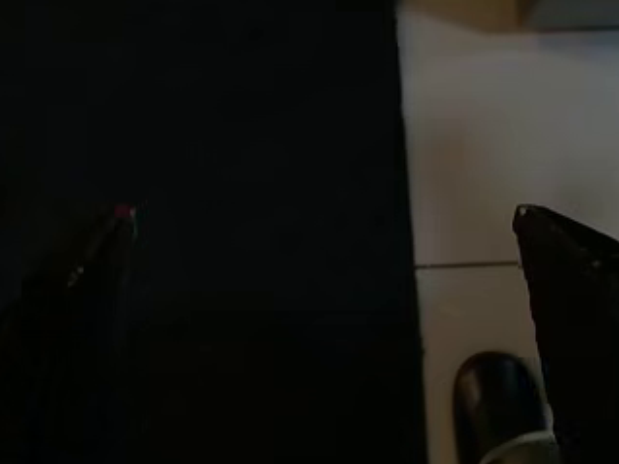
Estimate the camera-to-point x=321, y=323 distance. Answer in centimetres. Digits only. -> 61.4
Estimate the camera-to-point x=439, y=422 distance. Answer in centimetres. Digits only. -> 61.9
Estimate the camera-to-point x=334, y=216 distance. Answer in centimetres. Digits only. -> 62.0
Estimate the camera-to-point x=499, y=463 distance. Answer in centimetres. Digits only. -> 53.2
